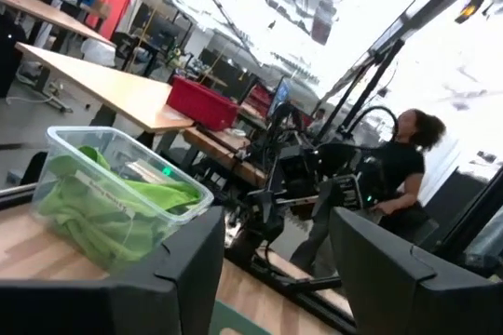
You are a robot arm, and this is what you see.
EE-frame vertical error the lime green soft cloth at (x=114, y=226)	18.4 centimetres down
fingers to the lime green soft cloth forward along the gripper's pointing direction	30.6 centimetres
